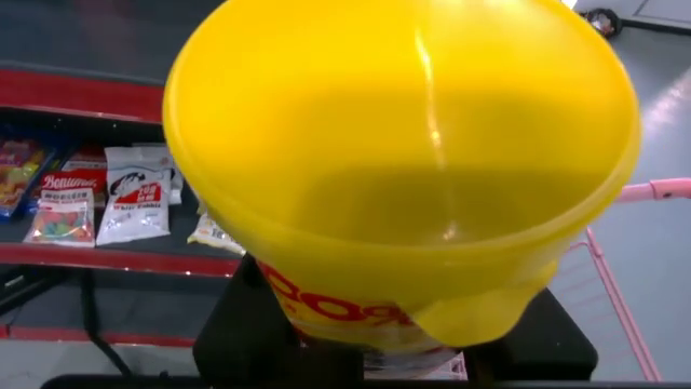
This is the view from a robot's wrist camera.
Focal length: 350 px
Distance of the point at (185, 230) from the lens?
Looks like 74.0 cm.
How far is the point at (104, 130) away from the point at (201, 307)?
It comes to 53.8 cm.
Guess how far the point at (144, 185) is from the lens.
74.1 cm or so.
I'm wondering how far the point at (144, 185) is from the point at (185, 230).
Around 12.9 cm, point to point.
